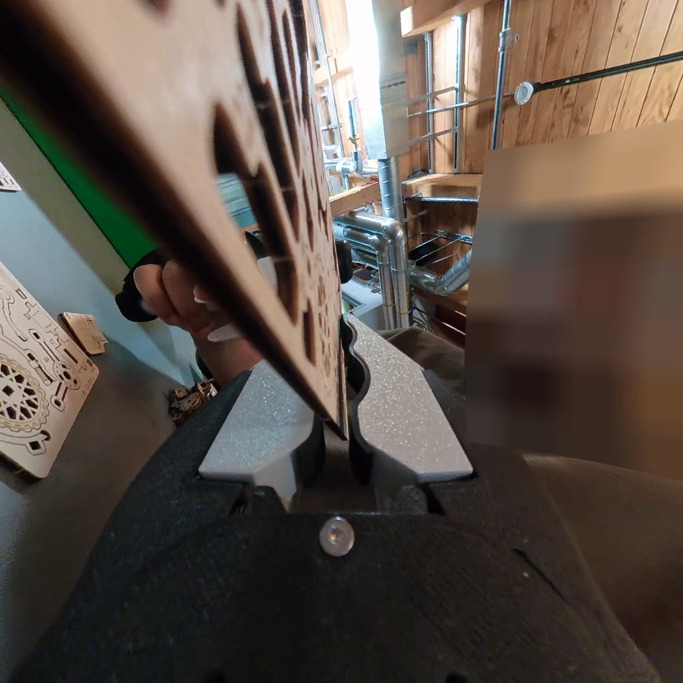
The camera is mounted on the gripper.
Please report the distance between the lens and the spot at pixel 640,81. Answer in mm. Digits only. 1682
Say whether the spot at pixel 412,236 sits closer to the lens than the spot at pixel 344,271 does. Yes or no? no
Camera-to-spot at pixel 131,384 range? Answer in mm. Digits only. 213
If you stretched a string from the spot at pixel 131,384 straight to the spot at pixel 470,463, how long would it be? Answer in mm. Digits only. 236
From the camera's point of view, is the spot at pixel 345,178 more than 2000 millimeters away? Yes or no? yes
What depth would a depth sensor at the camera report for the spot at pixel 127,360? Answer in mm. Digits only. 227
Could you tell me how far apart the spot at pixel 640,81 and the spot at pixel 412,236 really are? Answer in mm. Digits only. 2153
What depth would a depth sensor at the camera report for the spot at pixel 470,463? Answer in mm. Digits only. 66
